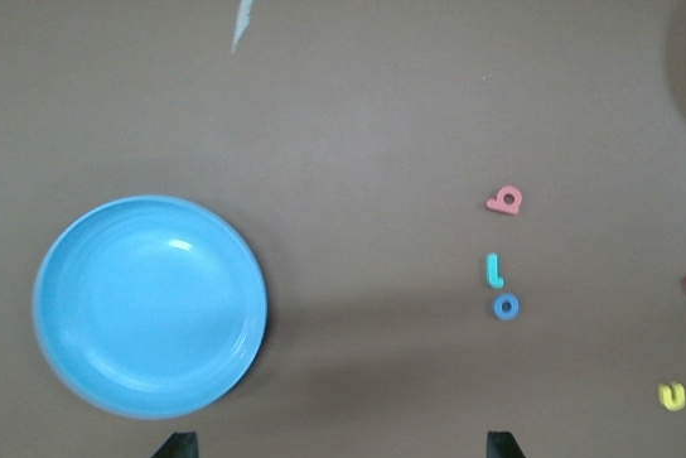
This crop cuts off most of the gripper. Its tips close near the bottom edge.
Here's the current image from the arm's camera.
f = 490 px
- How deep is the blue plate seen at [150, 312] relative to the fingertips, in the gripper's pointing direction (cm)? Leave out the unit.
= 28.1
- Need the left-right offset of the blue plate wrt the fingertips. [cm]
= 19.5 to the left
